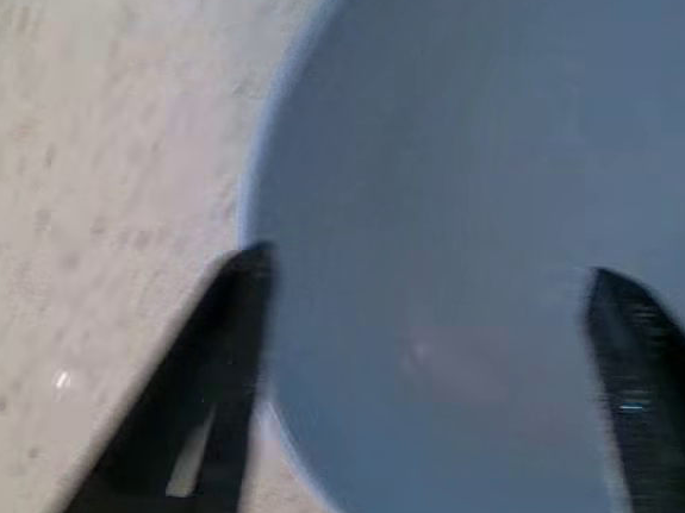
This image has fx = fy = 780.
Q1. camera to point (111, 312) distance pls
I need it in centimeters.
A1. The depth is 20.5 centimeters.

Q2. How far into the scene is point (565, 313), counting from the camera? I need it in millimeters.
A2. Looks like 220 millimeters.

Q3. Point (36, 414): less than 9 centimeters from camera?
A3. Nope

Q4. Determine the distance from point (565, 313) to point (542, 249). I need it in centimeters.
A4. Around 2.1 centimeters.

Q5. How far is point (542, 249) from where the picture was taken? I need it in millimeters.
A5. 216 millimeters, roughly.

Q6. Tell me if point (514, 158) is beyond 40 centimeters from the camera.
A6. Nope

